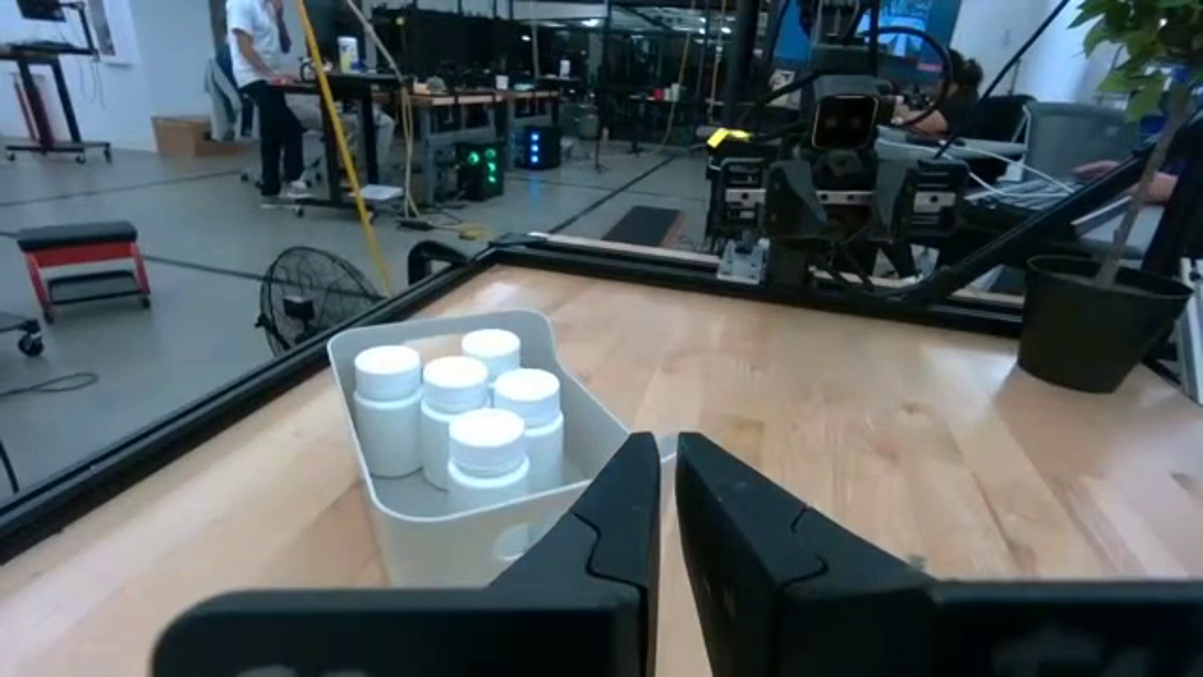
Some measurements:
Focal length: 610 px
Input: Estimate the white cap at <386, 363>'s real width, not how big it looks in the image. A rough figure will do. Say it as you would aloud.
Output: Three centimetres.
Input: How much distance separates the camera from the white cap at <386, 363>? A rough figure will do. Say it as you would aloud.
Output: Thirty-five centimetres.
